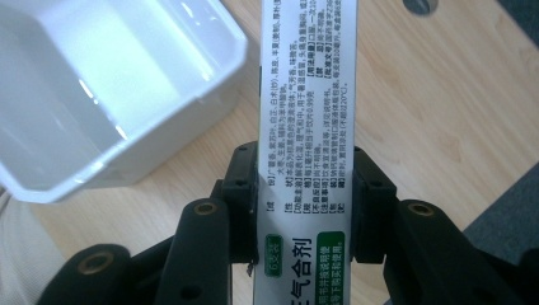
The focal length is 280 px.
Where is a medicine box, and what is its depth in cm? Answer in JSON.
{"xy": [308, 115], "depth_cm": 8.5}
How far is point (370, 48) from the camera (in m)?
0.341
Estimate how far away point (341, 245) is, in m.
0.083
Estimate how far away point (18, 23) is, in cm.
30.0
